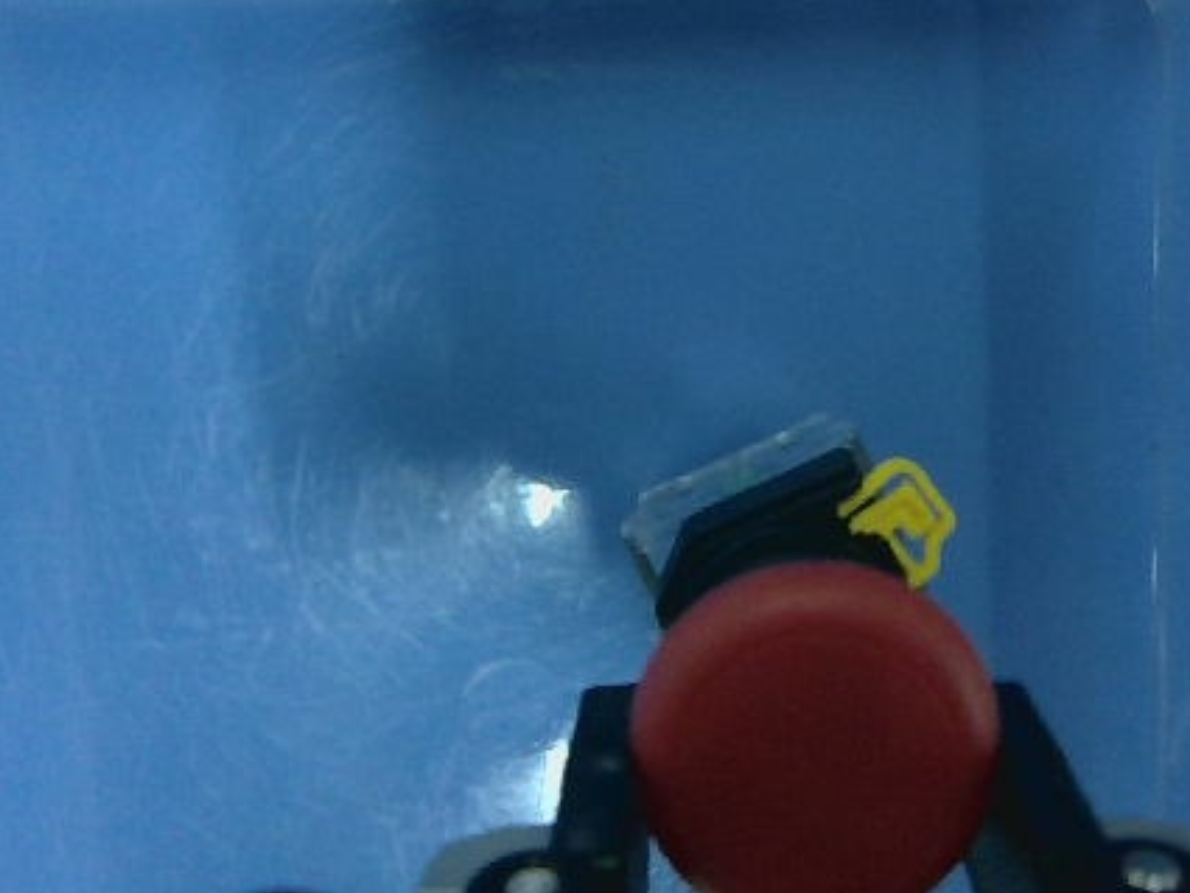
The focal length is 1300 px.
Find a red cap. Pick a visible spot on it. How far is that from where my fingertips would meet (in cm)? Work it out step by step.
Where the fingertips would meet: at (799, 761), depth: about 16.0 cm
Red cap: at (813, 726), depth: about 13.3 cm
Ahead = object depth - fingertip depth = 13.3 - 16.0 = -2.7 cm
Right of the fingertips: about -0.1 cm
Down from the fingertips: about -1.3 cm
Distance = sqrt(ahead^2 + right^2 + down^2) = sqrt((-2.7)^2 + (-0.1)^2 + (-1.3)^2) = 3.0 cm
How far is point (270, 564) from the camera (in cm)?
20.2
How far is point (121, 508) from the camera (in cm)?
19.8
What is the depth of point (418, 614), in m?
0.205
